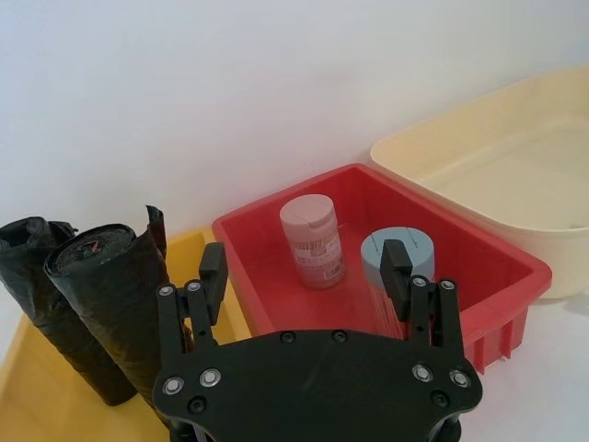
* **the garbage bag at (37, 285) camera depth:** 23.4 cm
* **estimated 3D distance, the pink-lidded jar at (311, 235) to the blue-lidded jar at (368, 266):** 8.1 cm
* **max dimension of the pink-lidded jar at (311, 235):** 9.5 cm
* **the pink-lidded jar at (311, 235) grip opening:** 4.8 cm
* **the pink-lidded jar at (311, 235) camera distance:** 33.2 cm
